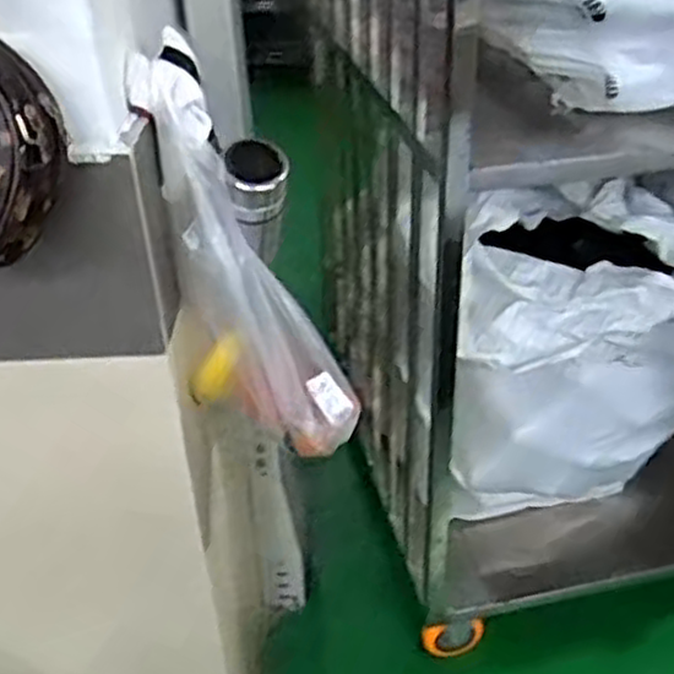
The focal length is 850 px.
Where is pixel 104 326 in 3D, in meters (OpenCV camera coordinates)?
(-0.211, -0.009, 0.790)

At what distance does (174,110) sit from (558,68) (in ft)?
1.642

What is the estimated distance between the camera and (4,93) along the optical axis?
59.0cm

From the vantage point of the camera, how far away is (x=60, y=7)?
0.645 meters

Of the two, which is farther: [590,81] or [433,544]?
[433,544]

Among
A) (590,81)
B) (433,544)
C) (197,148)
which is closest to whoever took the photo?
(197,148)

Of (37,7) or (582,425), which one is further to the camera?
(582,425)

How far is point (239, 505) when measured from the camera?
133.7 centimetres

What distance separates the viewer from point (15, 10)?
0.642m

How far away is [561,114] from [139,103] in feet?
1.750

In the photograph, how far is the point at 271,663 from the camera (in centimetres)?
138.0

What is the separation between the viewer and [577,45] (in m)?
0.952

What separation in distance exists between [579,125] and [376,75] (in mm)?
278

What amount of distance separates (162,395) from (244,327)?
0.339ft

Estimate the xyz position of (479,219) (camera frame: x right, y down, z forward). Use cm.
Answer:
(18.8, -15.3, 111.0)

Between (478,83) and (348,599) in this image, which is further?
(348,599)

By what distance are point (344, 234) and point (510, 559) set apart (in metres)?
0.653

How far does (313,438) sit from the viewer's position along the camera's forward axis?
847 millimetres

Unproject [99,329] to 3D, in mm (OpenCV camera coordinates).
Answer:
(-216, -7, 792)

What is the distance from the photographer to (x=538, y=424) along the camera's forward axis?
3.704 feet

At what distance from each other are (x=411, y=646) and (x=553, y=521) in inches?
12.48

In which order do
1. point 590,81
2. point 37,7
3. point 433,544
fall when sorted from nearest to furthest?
point 37,7 → point 590,81 → point 433,544

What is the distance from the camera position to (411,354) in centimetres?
143.5
